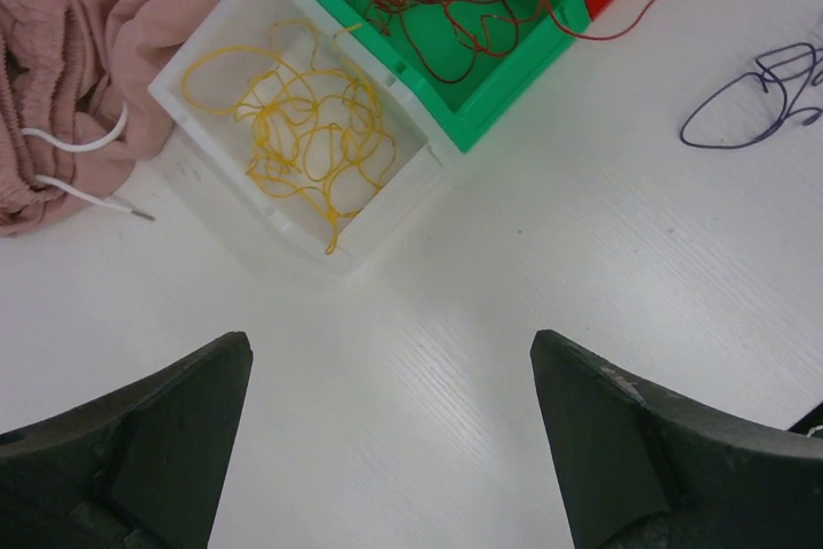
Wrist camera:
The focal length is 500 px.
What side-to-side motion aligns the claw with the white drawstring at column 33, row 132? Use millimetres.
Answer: 274 mm to the left to line up with the white drawstring at column 33, row 132.
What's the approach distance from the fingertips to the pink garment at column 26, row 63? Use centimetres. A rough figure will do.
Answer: Close to 29 cm.
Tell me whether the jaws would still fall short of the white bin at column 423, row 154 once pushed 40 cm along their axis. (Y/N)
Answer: N
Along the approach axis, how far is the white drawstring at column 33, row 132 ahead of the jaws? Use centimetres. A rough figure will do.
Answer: Around 24 cm to go.
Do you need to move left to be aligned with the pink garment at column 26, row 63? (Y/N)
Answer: Y
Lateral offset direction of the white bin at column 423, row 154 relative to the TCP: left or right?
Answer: Right, that's it.
